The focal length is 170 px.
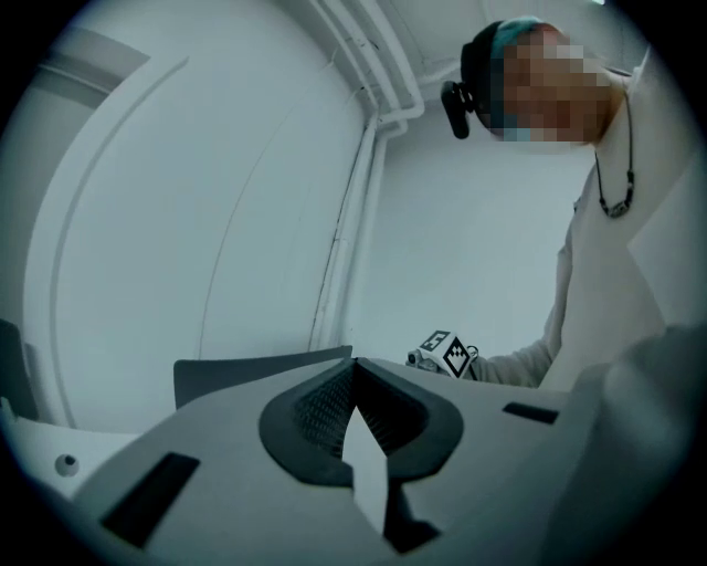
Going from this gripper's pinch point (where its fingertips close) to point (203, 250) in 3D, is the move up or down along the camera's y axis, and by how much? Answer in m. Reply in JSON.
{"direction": "up", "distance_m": 0.140}

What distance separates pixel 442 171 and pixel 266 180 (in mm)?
1118

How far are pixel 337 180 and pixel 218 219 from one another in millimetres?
693

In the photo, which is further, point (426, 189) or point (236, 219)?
point (426, 189)

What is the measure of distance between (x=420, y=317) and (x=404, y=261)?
339 millimetres

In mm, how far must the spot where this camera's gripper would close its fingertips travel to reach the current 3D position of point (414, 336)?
837

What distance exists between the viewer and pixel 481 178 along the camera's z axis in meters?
0.85

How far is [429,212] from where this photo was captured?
37.94 inches

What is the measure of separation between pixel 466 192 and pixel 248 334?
4.548 feet

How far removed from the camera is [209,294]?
42.2 centimetres

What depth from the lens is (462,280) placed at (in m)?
0.80

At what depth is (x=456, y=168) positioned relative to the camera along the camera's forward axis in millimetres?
940

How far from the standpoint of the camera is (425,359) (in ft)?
0.85

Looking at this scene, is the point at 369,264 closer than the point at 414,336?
No

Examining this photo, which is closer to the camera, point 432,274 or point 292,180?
point 292,180

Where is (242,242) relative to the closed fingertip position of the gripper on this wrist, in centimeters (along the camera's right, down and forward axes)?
(-39.6, -17.9, 39.5)

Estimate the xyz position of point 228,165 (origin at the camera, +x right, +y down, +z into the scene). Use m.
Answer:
(-0.424, -0.380, 0.411)

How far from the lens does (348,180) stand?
980mm

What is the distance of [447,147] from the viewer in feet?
3.29

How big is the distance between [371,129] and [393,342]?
152.3 centimetres

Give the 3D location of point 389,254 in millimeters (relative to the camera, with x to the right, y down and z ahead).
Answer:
(212, -150, 1012)

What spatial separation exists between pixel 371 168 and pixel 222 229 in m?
1.11

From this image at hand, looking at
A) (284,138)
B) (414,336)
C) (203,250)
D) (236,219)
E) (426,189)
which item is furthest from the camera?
(426,189)

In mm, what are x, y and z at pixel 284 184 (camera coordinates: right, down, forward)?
(-296, -398, 613)

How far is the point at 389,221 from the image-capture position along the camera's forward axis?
1064mm

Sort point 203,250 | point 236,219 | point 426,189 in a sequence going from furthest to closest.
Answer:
point 426,189
point 236,219
point 203,250

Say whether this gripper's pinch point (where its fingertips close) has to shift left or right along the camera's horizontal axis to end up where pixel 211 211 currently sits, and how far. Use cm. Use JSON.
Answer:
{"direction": "left", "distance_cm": 45.3}
